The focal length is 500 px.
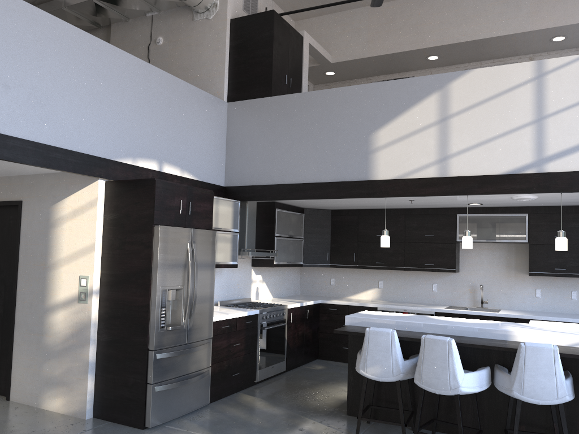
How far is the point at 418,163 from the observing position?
5.31 meters

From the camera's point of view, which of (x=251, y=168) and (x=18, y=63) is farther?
(x=251, y=168)

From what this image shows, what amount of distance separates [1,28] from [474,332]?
15.0 feet

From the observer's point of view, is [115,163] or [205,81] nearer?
[115,163]

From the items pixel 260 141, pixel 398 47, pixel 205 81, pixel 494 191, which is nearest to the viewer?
pixel 494 191

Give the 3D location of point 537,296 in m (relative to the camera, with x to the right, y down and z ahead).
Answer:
(3.35, 0.98, 6.77)

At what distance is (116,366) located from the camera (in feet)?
14.8

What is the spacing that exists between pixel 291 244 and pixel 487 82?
350 cm

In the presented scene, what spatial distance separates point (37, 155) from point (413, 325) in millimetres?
3575

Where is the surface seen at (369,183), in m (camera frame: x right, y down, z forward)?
(0.88, -0.46, 5.52)

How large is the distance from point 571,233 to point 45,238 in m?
6.15

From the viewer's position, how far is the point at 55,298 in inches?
190

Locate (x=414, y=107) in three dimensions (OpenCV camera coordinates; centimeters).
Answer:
(134, -126, 537)

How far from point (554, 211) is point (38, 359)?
20.5 feet

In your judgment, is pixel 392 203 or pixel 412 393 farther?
pixel 392 203

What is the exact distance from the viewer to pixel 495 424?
428 cm

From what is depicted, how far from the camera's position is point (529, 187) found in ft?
15.7

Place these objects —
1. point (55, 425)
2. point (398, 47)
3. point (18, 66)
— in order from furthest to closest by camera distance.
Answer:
point (398, 47) > point (55, 425) > point (18, 66)

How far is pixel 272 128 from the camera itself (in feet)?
20.2

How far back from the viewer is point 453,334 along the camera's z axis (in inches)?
177

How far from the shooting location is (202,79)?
22.0 ft

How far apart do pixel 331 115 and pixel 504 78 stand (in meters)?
1.86

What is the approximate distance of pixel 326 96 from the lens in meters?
5.86
